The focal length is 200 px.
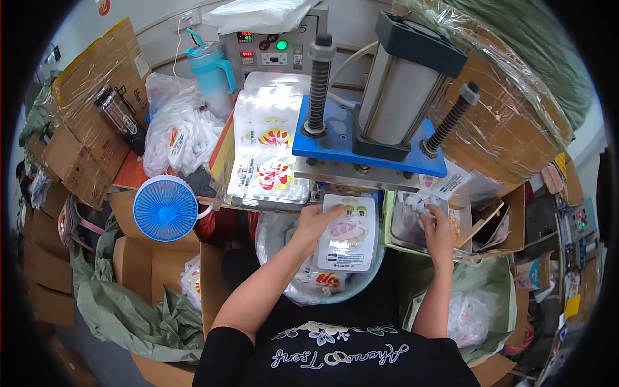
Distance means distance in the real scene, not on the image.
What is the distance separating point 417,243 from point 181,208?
601 mm

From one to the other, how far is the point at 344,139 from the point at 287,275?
24.5 centimetres

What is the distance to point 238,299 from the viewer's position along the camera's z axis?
28.4cm

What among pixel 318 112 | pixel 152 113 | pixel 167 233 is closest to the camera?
pixel 318 112

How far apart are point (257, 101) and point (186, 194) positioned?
0.992 ft

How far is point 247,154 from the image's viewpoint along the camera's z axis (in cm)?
47.1

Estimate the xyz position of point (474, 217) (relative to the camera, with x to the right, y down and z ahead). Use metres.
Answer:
(0.452, 0.058, 0.412)

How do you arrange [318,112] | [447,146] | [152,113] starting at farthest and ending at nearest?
[152,113] → [447,146] → [318,112]

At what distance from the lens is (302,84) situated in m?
0.48

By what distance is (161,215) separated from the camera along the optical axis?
0.35 meters

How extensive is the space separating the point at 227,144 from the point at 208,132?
0.12m

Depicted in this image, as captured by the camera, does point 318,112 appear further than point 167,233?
No

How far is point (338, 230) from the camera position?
390 millimetres

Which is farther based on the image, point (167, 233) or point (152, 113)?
point (152, 113)

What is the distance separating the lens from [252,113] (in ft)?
1.55

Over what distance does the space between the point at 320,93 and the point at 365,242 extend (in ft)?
0.98

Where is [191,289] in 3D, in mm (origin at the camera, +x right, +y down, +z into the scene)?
(-558, 430, 711)

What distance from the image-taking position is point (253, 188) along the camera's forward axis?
1.467 ft

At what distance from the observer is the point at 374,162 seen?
0.25m

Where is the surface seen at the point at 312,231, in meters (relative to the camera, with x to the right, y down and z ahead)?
(-0.001, 0.063, 0.352)

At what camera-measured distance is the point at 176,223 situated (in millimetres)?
395

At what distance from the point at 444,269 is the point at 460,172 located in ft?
0.71
